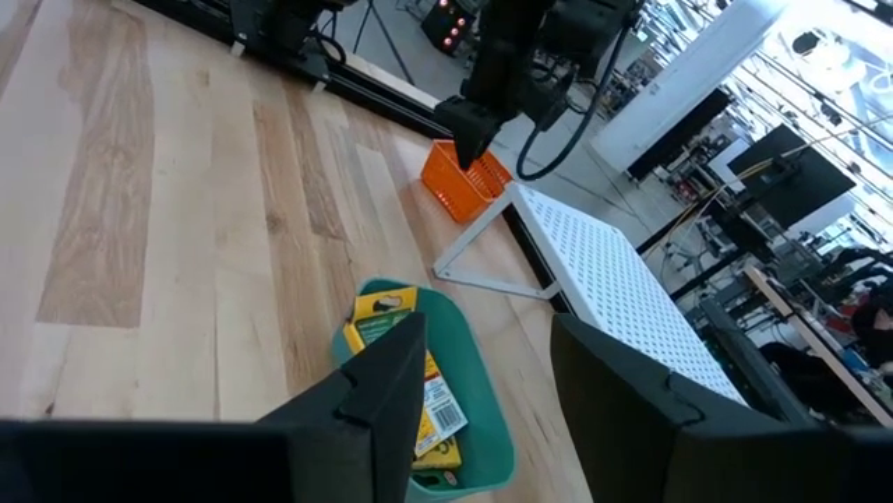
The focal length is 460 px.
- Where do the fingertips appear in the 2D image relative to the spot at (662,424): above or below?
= above
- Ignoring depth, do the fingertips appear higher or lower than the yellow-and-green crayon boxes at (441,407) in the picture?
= higher
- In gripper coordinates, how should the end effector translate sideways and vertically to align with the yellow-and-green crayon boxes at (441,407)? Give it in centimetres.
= 1.5 to the left and 16.2 down
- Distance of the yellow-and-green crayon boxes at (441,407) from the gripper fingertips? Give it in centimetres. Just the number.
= 23.8
